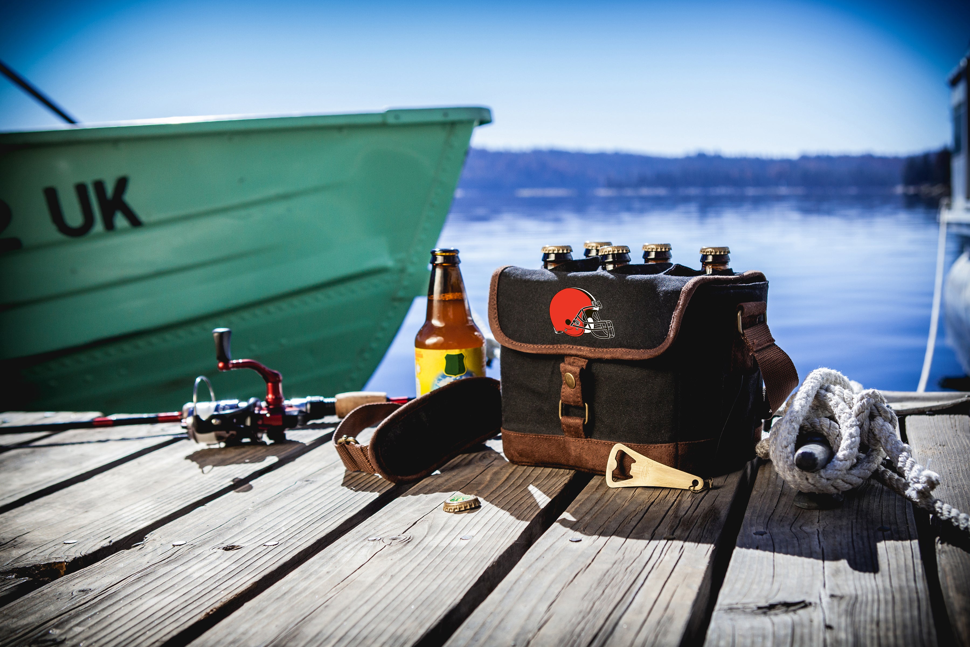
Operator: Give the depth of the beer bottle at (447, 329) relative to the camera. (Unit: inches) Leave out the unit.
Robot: 44.1
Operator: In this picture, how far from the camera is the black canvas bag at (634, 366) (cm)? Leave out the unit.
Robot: 95.5
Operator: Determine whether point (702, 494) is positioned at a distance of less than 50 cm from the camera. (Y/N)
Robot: N.
